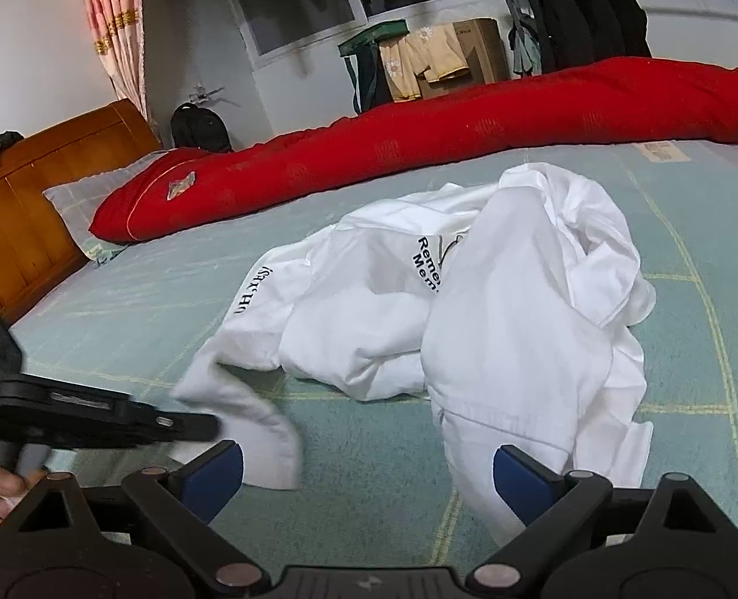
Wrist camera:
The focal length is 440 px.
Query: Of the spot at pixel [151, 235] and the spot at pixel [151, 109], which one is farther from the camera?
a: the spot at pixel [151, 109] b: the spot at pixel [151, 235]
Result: a
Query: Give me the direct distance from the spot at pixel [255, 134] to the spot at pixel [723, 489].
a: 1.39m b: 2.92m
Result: b
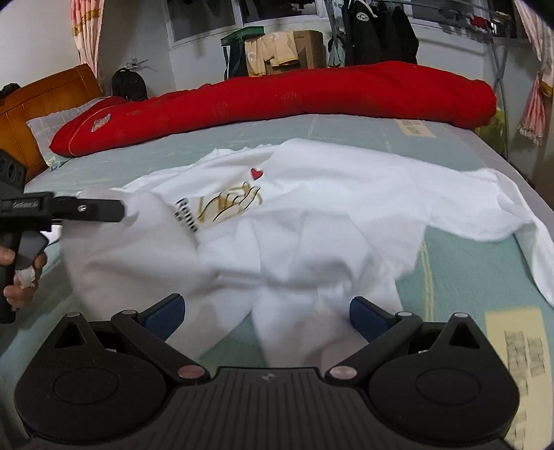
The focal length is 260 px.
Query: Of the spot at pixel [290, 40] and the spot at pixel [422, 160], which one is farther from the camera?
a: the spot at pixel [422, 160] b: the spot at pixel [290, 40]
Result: b
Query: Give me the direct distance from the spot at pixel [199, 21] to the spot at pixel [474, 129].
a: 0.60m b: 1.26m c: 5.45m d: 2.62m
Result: d
